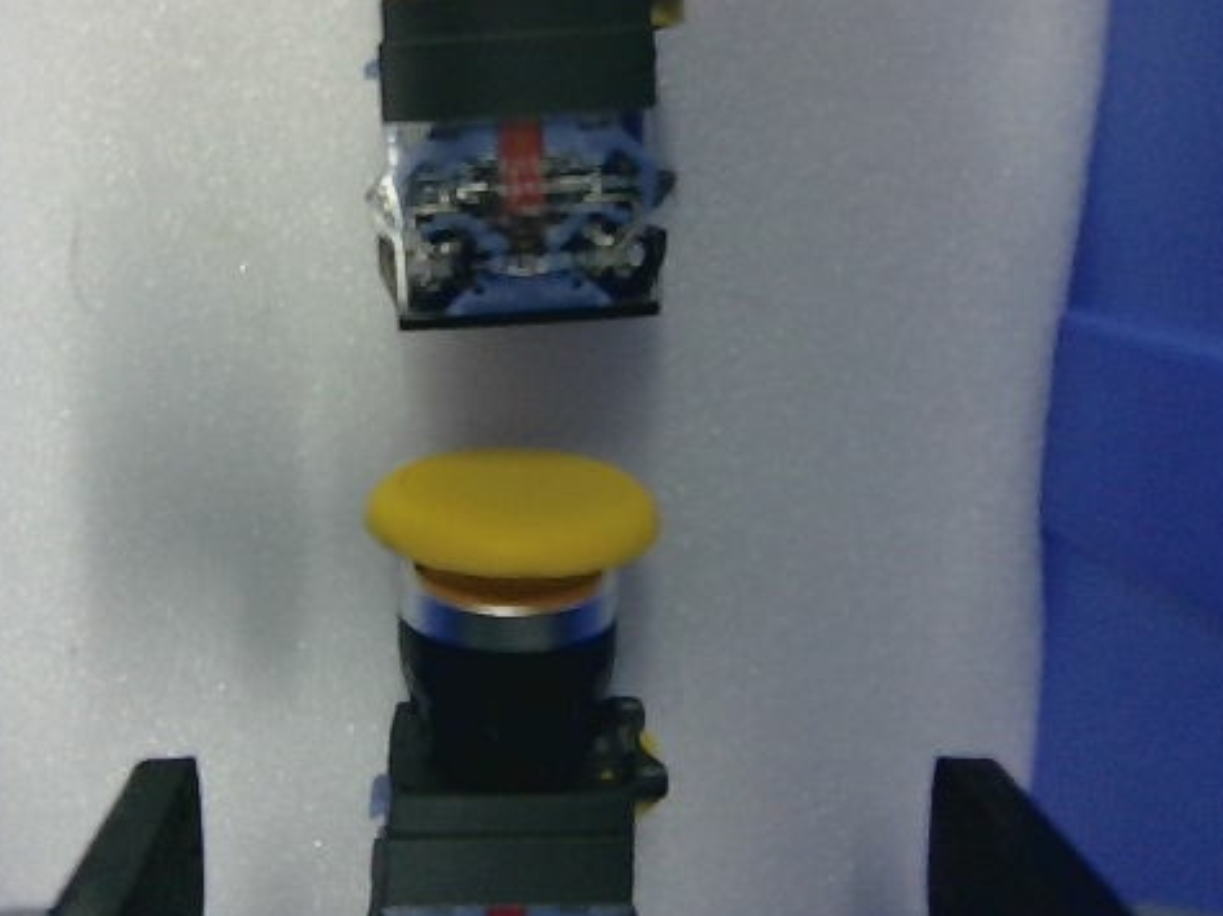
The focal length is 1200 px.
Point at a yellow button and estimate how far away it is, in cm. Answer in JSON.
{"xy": [491, 509], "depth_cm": 15.4}
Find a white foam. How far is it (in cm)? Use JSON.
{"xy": [171, 385], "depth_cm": 17.5}
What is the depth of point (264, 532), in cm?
17.8
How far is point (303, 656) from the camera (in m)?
0.181
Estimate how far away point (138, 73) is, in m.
0.168
